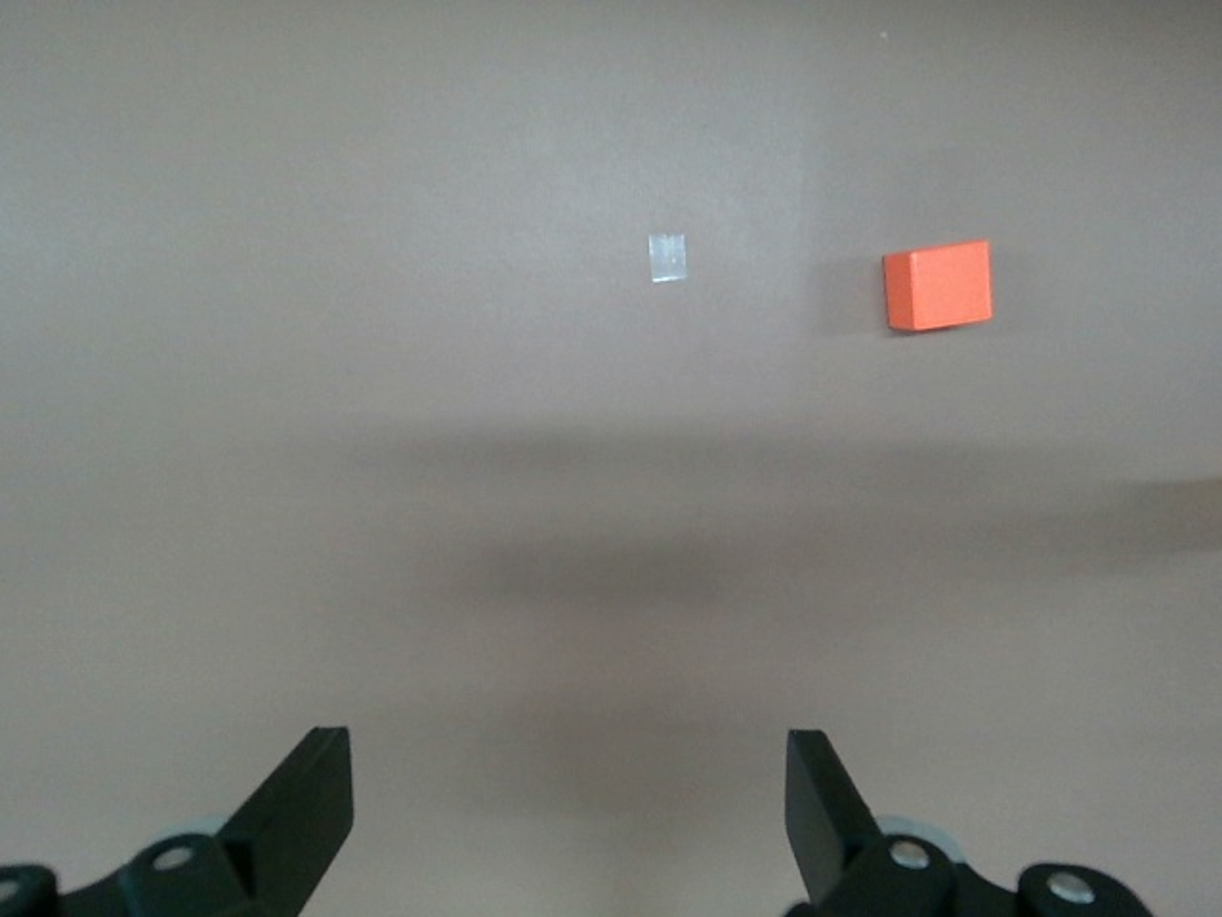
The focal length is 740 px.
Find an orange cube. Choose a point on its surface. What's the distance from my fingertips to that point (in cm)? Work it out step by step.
Where the fingertips would meet: pixel (570, 746), depth ≈ 16.4 cm
Orange cube: pixel (940, 287), depth ≈ 46.0 cm
Forward = object depth − fingertip depth = 46.0 − 16.4 = 29.6 cm
Right of the fingertips ≈ 21.2 cm
Down from the fingertips ≈ -17.4 cm
Total distance = √(forward² + right² + down²) = √(29.6² + 21.2² + (-17.4)²) = 40.4 cm
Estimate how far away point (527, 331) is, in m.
0.51
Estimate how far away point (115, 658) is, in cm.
56.5
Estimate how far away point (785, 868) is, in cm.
60.1
